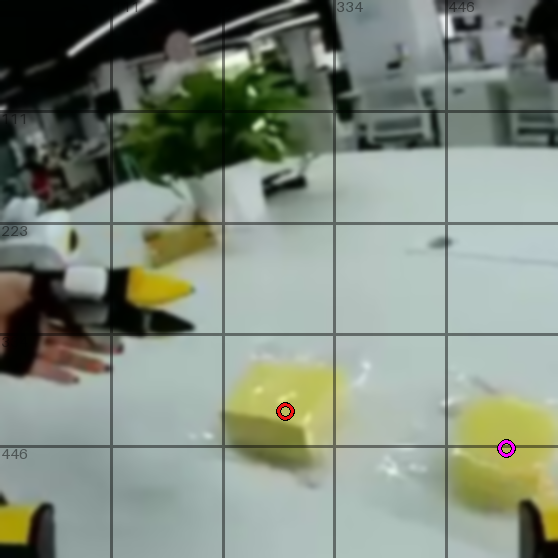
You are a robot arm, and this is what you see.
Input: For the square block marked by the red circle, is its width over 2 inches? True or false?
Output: True
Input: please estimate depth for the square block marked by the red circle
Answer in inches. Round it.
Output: 14
